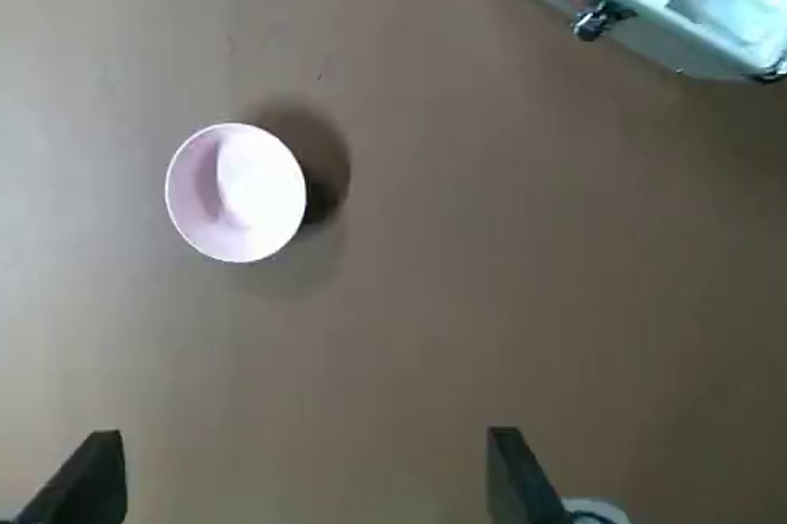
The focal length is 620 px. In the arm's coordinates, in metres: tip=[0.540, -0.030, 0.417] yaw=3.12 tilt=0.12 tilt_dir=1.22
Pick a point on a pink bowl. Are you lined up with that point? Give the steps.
Pink bowl: at (233, 193)
Spot straight below the gripper: (354, 173)
Offset right in the image ~ -0.111 m
Offset up in the image ~ -0.018 m
Image right, in the arm's axes = (cos(yaw), sin(yaw)) = (cos(3.12), sin(3.12)) = (-1.000, 0.022)
Image up, in the arm's axes = (-sin(yaw), cos(yaw)) = (-0.022, -1.000)
Move = offset right * image right + offset up * image up = -0.111 * (-1.000, 0.022) + (-0.018) * (-0.022, -1.000) = (0.111, 0.016) m
Goal = tip + move = (0.540, -0.030) + (0.111, 0.016) = (0.651, -0.014) m
Distance to move = sqrt(0.111**2 + 0.016**2) = 0.112 m
Lined up (within 0.02 m)? 0.112 >= 0.02, so no
